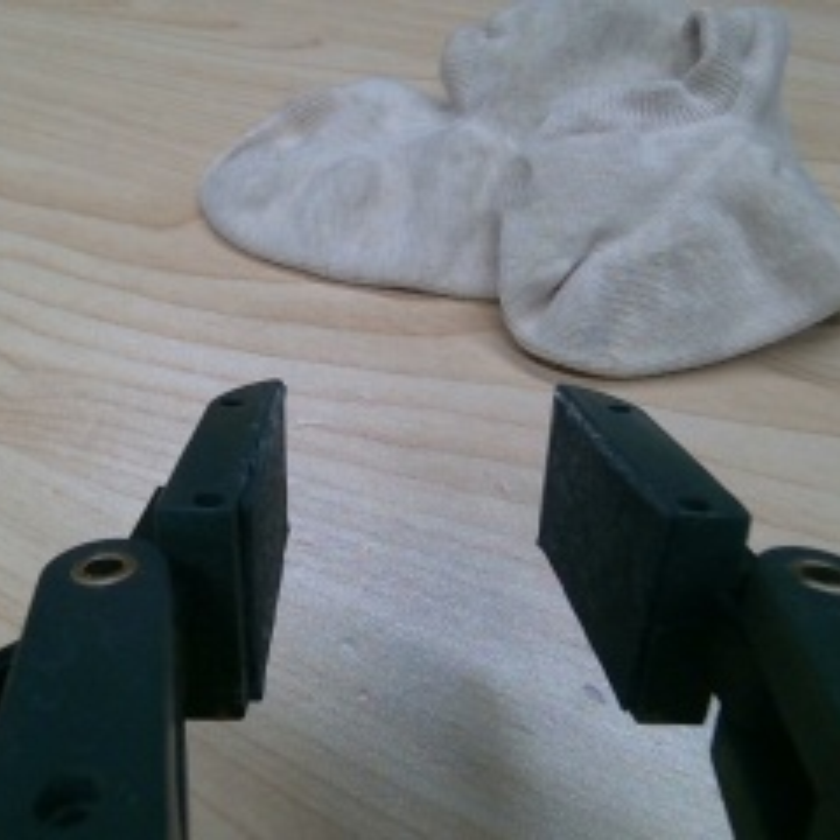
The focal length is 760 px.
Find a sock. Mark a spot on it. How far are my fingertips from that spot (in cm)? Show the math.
Where the fingertips would meet: at (416, 464), depth ≈ 11.2 cm
Sock: at (680, 253), depth ≈ 16.5 cm
Forward = object depth − fingertip depth = 16.5 − 11.2 = 5.3 cm
Right of the fingertips ≈ 6.2 cm
Down from the fingertips ≈ -4.2 cm
Total distance = √(forward² + right² + down²) = √(5.3² + 6.2² + (-4.2)²) = 9.2 cm
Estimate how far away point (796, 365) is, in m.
0.169
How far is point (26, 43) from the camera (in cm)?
26.3
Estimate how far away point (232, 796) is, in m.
0.116
